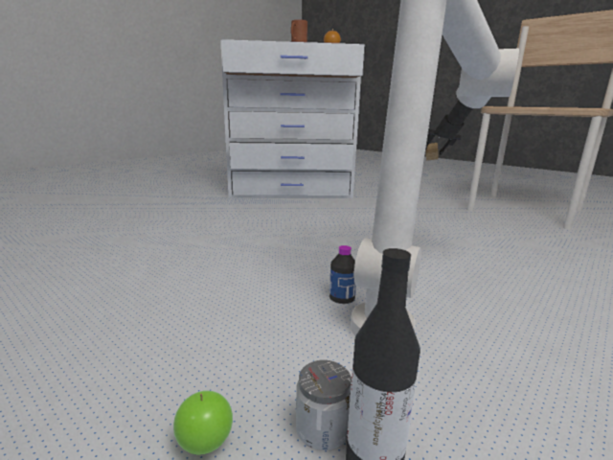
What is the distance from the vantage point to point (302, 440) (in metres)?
0.505

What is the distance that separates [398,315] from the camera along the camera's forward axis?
0.394 meters

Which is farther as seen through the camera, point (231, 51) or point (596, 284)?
point (231, 51)

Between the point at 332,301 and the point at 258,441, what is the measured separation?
411 mm

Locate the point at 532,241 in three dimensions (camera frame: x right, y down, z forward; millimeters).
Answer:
(819, 40, 1314)

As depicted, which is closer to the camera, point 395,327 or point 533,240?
point 395,327

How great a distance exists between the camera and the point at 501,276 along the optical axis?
1.030 m

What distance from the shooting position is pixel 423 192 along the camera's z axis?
80.36 inches

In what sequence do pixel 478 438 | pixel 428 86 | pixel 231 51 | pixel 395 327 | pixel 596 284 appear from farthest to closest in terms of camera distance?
pixel 231 51
pixel 596 284
pixel 428 86
pixel 478 438
pixel 395 327

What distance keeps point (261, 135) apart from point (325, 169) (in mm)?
341

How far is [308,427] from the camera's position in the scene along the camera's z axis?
487 millimetres

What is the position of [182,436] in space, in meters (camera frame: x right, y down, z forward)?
(-0.158, 0.264, 0.462)

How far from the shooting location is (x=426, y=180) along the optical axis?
236.6 cm

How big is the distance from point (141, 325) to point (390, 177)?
0.596 m

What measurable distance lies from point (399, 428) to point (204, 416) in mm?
245

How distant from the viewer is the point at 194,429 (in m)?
0.459

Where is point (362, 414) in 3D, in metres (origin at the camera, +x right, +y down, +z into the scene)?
(0.066, 0.217, 0.425)

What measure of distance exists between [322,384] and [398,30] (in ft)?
1.950

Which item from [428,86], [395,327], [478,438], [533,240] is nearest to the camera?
[395,327]

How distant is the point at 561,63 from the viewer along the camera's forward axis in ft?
5.413

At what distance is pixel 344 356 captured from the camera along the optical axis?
0.685 m

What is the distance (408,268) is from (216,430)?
1.061 feet

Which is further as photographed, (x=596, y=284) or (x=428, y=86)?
(x=596, y=284)
